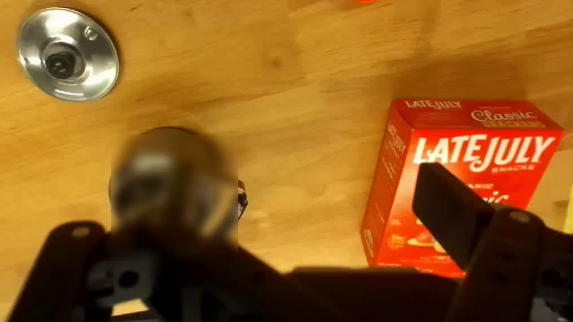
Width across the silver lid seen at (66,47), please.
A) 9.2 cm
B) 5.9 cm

A

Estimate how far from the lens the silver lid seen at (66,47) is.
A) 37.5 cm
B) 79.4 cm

A

